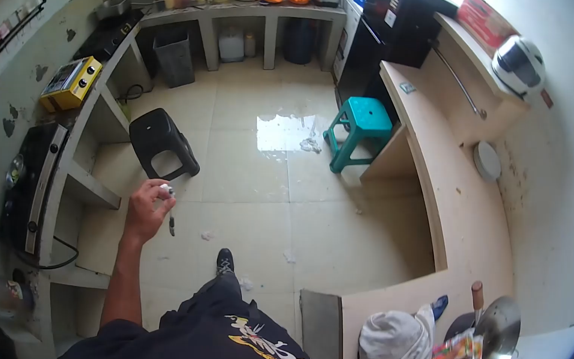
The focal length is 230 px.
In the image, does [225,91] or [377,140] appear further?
[225,91]

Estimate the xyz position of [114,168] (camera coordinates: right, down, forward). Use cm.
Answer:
(-133.1, -6.4, 142.1)

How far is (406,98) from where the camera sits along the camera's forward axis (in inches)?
41.75

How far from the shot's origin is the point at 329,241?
57.50 inches

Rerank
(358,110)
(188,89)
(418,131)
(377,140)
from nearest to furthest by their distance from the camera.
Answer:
(418,131) < (358,110) < (377,140) < (188,89)

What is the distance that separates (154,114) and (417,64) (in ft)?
5.561

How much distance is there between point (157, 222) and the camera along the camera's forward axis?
0.366 meters

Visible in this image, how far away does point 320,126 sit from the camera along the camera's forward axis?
1855 millimetres

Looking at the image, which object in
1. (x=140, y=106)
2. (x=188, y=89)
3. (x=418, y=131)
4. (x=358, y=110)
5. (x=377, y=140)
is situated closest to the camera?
(x=418, y=131)

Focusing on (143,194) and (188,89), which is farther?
(188,89)

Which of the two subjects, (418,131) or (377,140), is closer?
(418,131)

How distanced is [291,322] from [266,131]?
137.1 centimetres

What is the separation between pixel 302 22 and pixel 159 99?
1.488 m

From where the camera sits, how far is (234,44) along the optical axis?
77.54 inches

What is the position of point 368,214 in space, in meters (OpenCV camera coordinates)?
(0.560, 0.247, 1.514)

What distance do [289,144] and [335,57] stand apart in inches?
39.87

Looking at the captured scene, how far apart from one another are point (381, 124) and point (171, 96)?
5.918 feet

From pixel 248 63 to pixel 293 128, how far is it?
99.4 centimetres

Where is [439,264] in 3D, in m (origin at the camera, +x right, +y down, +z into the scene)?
(0.652, 0.370, 0.777)

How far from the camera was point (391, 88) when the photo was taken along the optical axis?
113.6cm

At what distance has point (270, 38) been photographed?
1755mm

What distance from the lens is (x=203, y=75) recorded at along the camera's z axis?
76.35 inches

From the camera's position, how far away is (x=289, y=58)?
6.921ft
